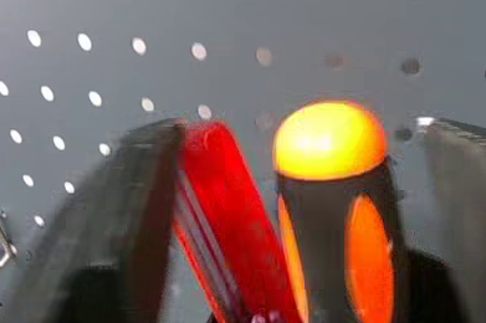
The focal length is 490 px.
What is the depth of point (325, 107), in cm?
11.3
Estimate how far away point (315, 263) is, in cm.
10.2
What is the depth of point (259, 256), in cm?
11.7
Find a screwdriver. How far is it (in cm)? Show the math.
Location: (333, 215)
Endpoints: (281, 238), (401, 217)
Size in the image = √((401 - 281)² + (238 - 217)²) = 122 px
True size ≈ 2.6 cm
Depth = focal length × true size / size in the image = 490 × 2.6 / 122 = 10.4 cm
